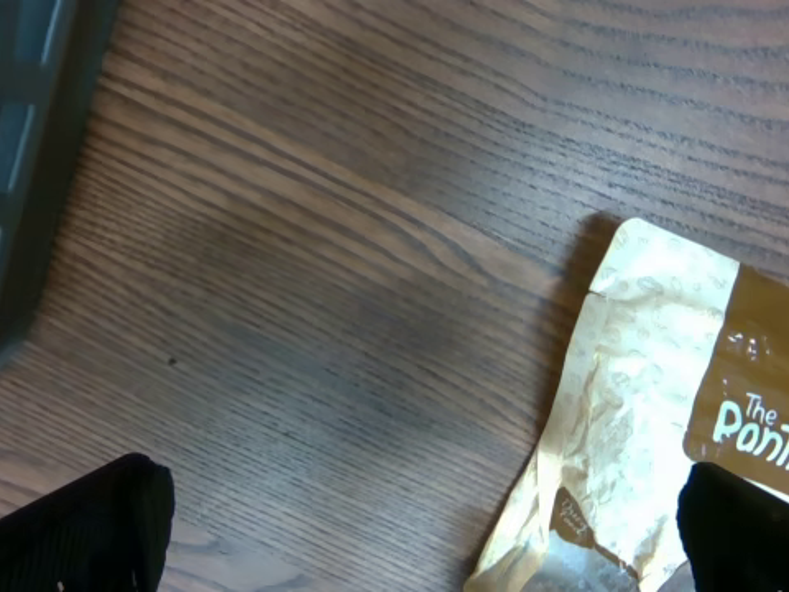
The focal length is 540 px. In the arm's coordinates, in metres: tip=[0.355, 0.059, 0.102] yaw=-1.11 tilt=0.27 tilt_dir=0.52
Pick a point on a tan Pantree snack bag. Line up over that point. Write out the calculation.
Tan Pantree snack bag: pixel (722, 372)
Spot straight below the gripper: (422, 331)
Gap right in the picture ~ 0.098 m
Gap up in the picture ~ -0.003 m
Picture right, in the arm's axes = (cos(yaw), sin(yaw)) = (cos(-1.11), sin(-1.11)) = (0.445, -0.896)
Picture up, in the arm's axes = (-sin(yaw), cos(yaw)) = (0.896, 0.445)
Move = gap right * picture right + gap up * picture up = 0.098 * (0.445, -0.896) + (-0.003) * (0.896, 0.445) = (0.041, -0.089) m
New position = tip + move = (0.355, 0.059) + (0.041, -0.089) = (0.396, -0.030) m
Distance to move = sqrt(0.041**2 + (-0.089)**2) = 0.098 m
Already lined up (within 0.02 m)? 0.098 >= 0.02, so no
